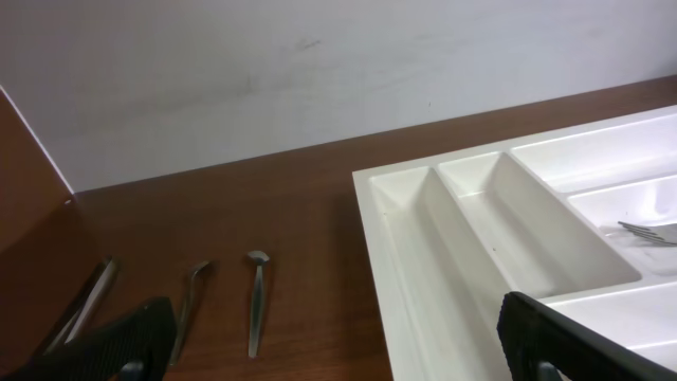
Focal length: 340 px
* **the slim metal utensil located at (257, 255) camera depth:** 15.4 inches
* **required lateral move for the fork located at (642, 232):** Right
* **the slim metal utensil located at (257, 255) left-right relation to gripper:** Left
